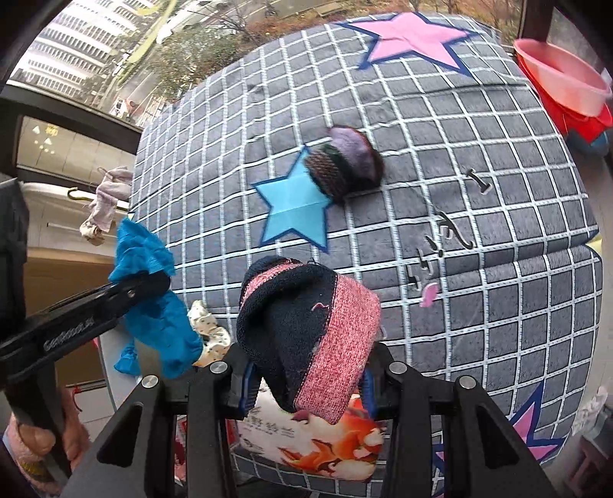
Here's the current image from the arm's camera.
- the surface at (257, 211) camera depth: 28 centimeters
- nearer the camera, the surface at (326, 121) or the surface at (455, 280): the surface at (455, 280)
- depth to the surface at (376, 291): 22 centimeters
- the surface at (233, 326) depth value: 29 centimeters
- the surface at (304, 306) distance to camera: 9 centimeters
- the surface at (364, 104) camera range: 24 centimeters
